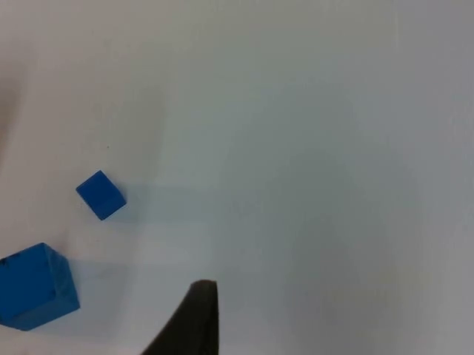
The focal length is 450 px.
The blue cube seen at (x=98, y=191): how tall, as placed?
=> Around 1.1 inches.
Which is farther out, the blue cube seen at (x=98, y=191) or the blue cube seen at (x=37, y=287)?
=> The blue cube seen at (x=98, y=191).
